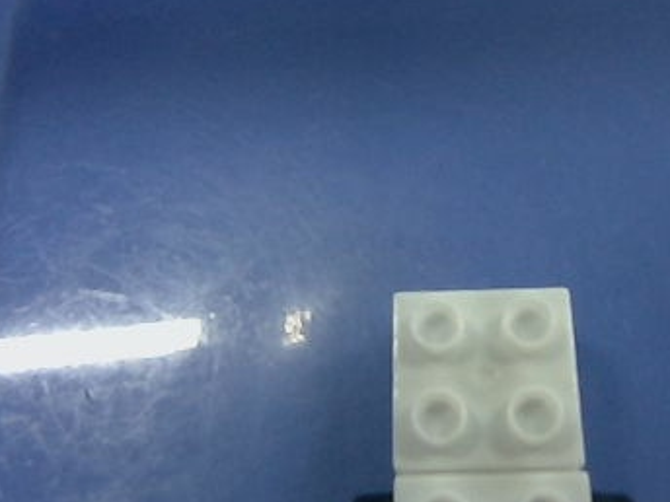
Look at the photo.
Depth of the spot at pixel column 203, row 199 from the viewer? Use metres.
0.203 metres
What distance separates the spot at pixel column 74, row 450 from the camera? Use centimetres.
18.3 centimetres
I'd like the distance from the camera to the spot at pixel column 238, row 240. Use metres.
0.198 metres
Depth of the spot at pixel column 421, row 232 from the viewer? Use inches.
7.6 inches
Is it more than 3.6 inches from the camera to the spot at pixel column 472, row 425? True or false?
True
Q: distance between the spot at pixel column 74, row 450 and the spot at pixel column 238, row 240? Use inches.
2.1 inches
